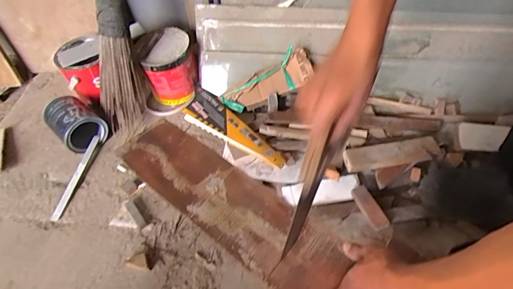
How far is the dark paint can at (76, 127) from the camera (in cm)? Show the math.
Endpoints: (57, 97), (103, 143)
True size ≈ 17.4 cm
Size in the image = √((103 − 57)² + (143 − 97)²) = 65 px
Focal length ≈ 330 px
Depth = focal length × true size / size in the image = 330 × 17.4 / 65 = 88.3 cm
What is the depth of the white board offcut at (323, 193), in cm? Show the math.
Endpoints: (282, 196), (359, 183)
True size ≈ 18.2 cm
Size in the image = √((359 − 282)² + (196 − 183)²) = 78 px
Depth = focal length × true size / size in the image = 330 × 18.2 / 78 = 77.0 cm
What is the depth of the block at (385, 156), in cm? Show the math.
Endpoints: (343, 161), (438, 146)
True size ≈ 22.8 cm
Size in the image = √((438 − 343)² + (161 − 146)²) = 96 px
Depth = focal length × true size / size in the image = 330 × 22.8 / 96 = 78.4 cm
